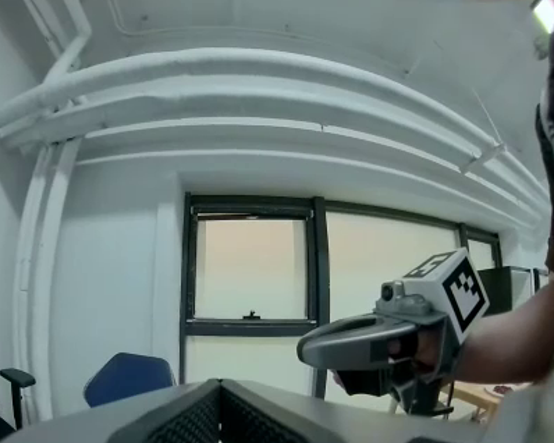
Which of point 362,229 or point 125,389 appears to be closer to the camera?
point 125,389

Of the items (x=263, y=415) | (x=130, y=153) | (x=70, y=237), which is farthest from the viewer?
(x=130, y=153)

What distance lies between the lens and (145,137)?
1107 mm

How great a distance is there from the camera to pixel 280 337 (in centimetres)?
122.4

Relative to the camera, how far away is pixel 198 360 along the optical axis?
105.6cm

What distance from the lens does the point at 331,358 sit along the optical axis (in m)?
0.167

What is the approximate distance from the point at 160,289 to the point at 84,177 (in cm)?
91.0

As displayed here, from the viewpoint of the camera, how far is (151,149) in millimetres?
1146

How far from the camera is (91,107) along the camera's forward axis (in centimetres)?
78.5

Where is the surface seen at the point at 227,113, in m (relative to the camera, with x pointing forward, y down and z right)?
(1.021, -0.546, -0.218)

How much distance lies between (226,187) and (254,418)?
1350 mm

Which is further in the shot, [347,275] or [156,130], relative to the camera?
[347,275]

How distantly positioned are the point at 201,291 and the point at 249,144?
0.978 m

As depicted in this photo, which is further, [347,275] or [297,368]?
[347,275]

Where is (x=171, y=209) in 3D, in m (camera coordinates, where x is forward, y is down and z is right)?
(1.037, -0.082, -0.547)

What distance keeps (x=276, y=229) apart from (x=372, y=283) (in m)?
0.786

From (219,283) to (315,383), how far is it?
0.914 m

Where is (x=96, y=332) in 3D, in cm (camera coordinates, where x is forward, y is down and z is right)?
(71.6, 54.5, -91.5)

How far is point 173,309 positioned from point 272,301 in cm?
65.4

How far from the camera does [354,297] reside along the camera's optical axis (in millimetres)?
1406

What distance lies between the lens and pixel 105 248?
882 mm

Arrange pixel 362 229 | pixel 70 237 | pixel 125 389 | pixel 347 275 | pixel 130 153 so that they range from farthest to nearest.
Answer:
pixel 362 229 → pixel 347 275 → pixel 130 153 → pixel 70 237 → pixel 125 389

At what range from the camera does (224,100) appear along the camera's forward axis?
3.170 ft
